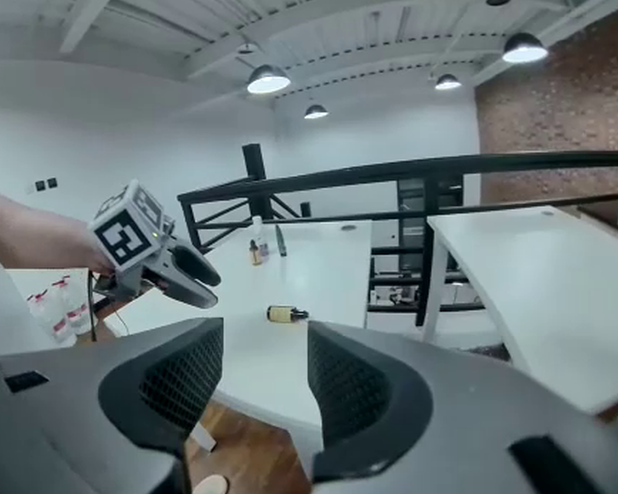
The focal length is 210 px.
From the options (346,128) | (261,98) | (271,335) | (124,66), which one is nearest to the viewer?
(271,335)

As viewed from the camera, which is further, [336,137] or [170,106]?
[336,137]

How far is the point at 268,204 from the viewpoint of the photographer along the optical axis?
2.334 metres

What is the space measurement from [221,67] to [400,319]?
4.445m

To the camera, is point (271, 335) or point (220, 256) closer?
point (271, 335)

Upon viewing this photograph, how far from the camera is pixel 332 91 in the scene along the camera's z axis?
5005 mm

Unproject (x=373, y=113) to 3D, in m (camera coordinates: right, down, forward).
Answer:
(1.839, -3.456, 5.012)

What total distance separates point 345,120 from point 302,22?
3760 mm

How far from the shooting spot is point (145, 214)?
0.204 meters

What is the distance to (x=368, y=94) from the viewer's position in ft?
15.895

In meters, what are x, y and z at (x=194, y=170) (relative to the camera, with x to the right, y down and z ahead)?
(-1.735, -1.155, 2.825)

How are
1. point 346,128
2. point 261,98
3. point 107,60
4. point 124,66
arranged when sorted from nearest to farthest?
point 107,60
point 124,66
point 261,98
point 346,128

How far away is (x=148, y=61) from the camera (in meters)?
1.698

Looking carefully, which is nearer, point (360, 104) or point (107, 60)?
point (107, 60)

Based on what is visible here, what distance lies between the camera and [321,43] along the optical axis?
2749 mm

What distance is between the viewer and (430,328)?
1017mm

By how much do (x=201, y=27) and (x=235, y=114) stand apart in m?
2.036

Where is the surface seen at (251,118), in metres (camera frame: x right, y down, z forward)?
(-1.248, -2.909, 4.207)

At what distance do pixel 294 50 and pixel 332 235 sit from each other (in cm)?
392.1

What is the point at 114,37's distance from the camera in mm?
1117

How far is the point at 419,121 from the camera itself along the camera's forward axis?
4.839 metres

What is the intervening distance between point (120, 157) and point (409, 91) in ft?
20.888

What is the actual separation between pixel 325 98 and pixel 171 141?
452.7 centimetres
